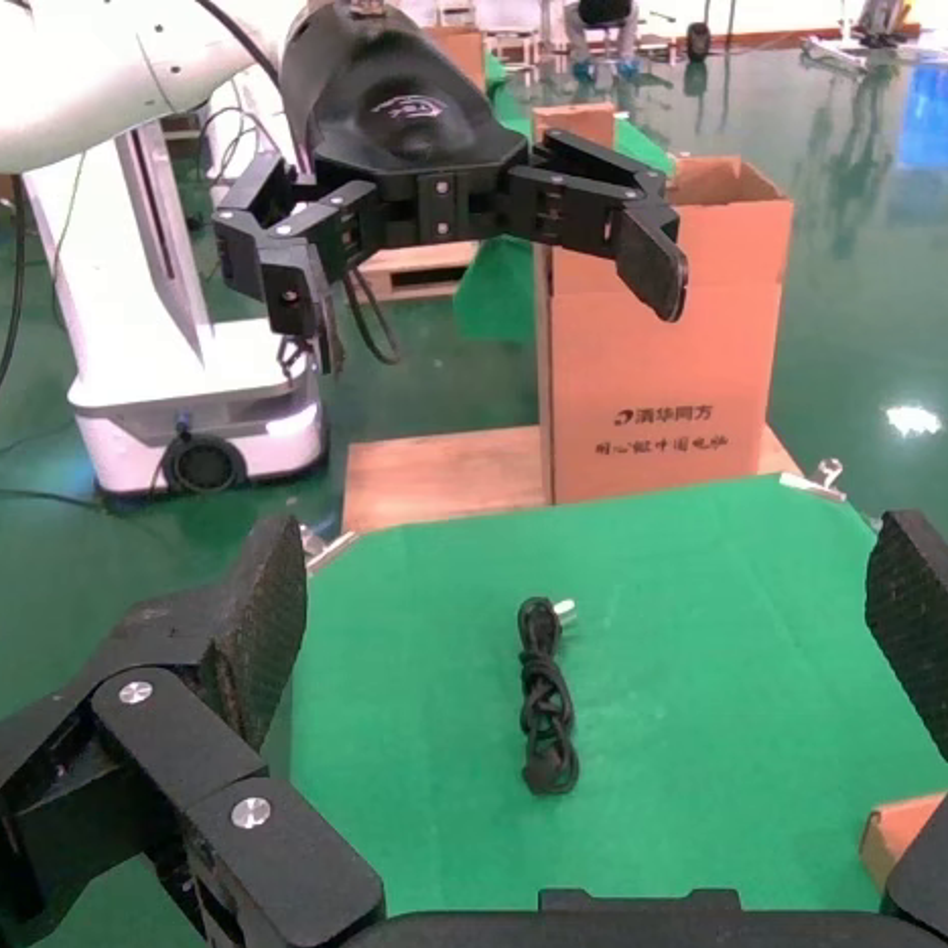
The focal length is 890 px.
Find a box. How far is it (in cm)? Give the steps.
Pixel: (652, 384)
Edges: (538, 333), (775, 326)
Apparent size = √((775 - 538)² + (333 - 326)²) = 237 px
True size ≈ 41.5 cm
Depth = focal length × true size / apparent size = 890 × 41.5 / 237 = 155.8 cm
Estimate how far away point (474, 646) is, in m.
0.816
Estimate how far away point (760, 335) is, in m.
1.548
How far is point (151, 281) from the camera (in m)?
2.054
